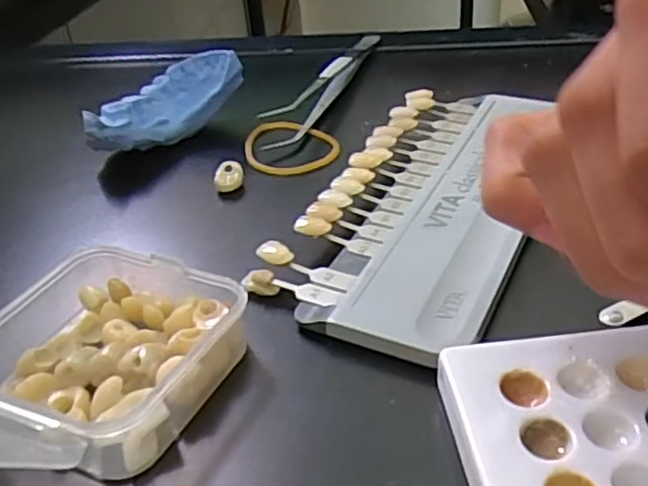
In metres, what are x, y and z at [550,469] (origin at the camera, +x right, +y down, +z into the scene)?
(0.044, 0.044, 0.127)

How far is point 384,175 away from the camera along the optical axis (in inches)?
9.24

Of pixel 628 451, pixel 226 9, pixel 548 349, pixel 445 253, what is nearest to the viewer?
pixel 628 451

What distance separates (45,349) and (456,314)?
0.348ft

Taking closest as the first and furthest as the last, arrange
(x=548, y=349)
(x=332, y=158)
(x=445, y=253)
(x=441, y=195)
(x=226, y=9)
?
(x=548, y=349) → (x=445, y=253) → (x=441, y=195) → (x=332, y=158) → (x=226, y=9)

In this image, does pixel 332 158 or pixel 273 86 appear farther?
pixel 273 86

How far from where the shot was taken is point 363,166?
237 mm

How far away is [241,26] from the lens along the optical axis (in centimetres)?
47.4

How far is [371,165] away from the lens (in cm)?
23.8

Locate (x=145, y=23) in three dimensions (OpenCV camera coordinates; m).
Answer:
(-0.125, -0.154, 0.471)

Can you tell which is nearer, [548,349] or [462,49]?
[548,349]

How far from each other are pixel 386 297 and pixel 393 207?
48mm

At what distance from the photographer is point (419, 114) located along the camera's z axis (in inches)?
10.54

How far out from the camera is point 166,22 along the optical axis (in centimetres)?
46.9

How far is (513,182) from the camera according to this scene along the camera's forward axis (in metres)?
0.146

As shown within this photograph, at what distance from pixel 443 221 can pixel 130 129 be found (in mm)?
131

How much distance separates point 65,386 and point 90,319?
0.074 feet

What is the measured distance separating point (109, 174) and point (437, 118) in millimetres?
135

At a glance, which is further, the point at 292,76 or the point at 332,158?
the point at 292,76

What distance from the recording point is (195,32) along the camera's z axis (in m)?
0.482

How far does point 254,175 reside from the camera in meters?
0.258

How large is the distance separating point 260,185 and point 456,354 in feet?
0.410

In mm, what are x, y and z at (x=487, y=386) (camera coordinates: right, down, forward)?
(36, 32, 146)
